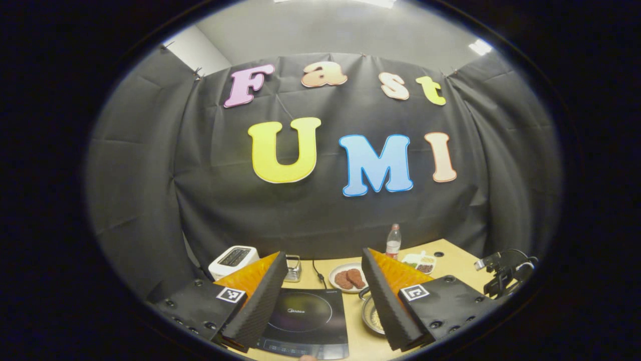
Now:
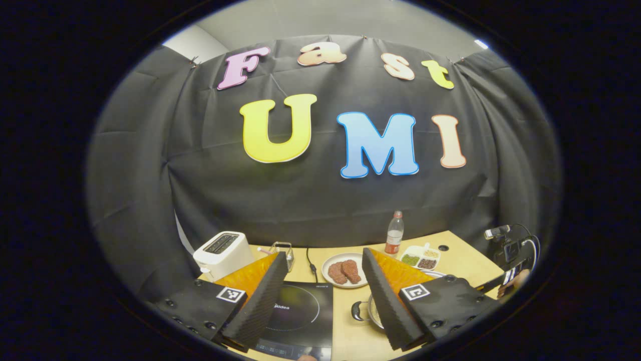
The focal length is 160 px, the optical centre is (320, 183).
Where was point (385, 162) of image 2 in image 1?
[383, 180]
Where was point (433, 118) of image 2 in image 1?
[426, 136]
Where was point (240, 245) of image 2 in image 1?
[252, 258]
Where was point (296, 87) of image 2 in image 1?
[301, 110]
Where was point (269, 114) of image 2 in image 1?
[277, 136]
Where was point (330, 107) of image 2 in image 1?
[333, 130]
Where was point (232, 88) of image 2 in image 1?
[239, 107]
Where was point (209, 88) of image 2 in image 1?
[215, 105]
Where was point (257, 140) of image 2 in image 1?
[266, 161]
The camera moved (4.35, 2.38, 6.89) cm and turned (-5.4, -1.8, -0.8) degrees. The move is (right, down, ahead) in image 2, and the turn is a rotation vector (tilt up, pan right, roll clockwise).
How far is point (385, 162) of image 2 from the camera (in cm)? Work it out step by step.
Match in image 1: (383, 180)
Lens distortion: small
Corrected for the turn = (383, 180) rotated by (5.4, 1.8, 0.8) degrees = (389, 166)
Disparity in x = 389 - 385 = 4 px, too small to triangulate
Depth ≈ 66.2 cm
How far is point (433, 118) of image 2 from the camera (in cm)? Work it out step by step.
Match in image 1: (426, 136)
Lens distortion: too large to triangulate
Depth ≈ 58.0 cm
